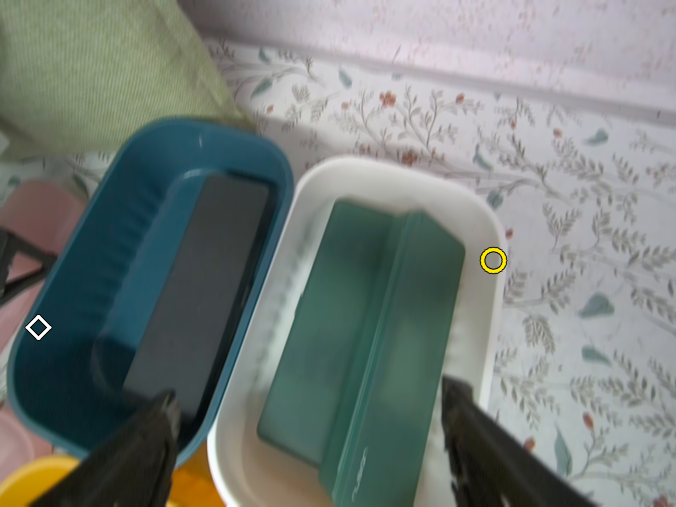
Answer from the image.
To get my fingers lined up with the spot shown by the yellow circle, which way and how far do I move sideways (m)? 0.133 m right, approximately.
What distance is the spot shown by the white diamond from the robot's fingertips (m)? 0.243 m, roughly.
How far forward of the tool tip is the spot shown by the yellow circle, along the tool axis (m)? 0.122 m.
